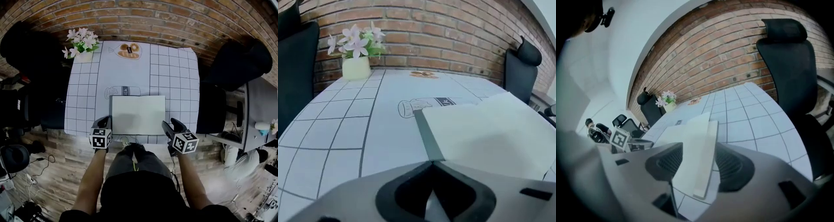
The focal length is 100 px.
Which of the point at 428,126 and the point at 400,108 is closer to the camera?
the point at 428,126

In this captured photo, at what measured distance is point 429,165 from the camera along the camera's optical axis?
0.306 feet

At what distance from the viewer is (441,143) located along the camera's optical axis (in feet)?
0.44

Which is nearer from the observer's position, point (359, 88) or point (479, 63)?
point (359, 88)

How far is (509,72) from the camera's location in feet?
1.55

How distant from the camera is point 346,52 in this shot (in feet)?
0.85

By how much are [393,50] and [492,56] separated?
0.65 m

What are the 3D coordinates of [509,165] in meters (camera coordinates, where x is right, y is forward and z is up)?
(0.136, 0.098, -0.084)

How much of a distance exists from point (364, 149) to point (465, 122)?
168mm

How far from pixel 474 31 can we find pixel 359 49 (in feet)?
1.98

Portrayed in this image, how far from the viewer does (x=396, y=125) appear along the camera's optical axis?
16.1 cm

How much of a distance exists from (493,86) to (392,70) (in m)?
0.52

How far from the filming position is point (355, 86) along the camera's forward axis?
279mm

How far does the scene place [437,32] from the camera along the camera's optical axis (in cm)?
42.9

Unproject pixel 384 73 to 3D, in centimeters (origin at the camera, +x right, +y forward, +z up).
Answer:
(-13.8, 40.3, 15.8)

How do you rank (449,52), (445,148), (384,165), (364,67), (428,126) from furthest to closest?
(449,52) > (364,67) > (428,126) > (445,148) > (384,165)

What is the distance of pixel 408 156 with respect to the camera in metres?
0.12

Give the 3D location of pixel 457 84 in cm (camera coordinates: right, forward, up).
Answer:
(15.6, 36.3, 10.6)

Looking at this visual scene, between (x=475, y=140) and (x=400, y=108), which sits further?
(x=400, y=108)

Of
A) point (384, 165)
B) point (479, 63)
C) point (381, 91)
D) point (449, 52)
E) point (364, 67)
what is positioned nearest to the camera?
point (384, 165)

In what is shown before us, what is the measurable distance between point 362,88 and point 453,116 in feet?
0.85

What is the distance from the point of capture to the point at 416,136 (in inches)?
5.69

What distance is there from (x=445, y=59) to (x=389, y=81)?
37.9cm
